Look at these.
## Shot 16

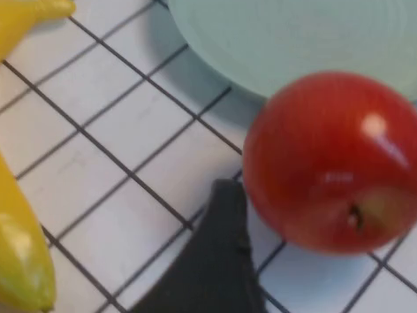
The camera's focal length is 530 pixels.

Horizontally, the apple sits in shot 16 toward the right.
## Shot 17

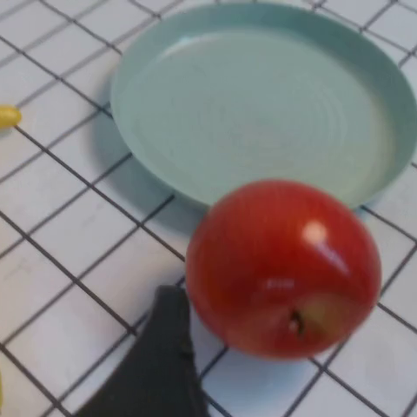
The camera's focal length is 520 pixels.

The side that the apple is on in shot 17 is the right.
